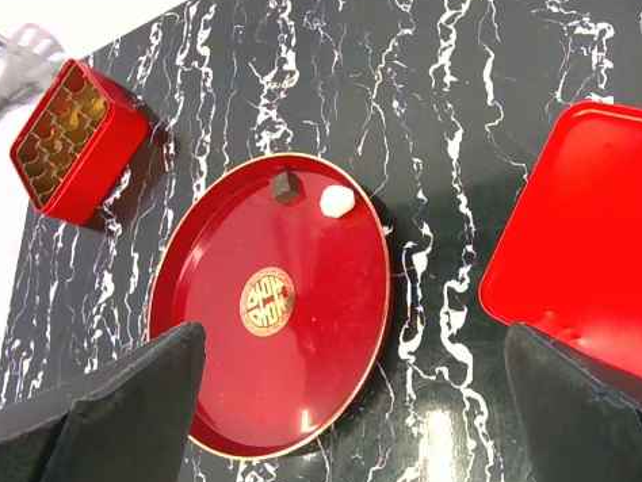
Q: To slide the gold printed emblem toward the red lid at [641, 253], which way do I push it, left or right, from the camera's view? Format: JSON
A: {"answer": "right"}
Q: If a laser dot intended for the red lid fell on the gold printed emblem, would the dot be off to the right or left of where it should be? Format: JSON
A: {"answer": "left"}
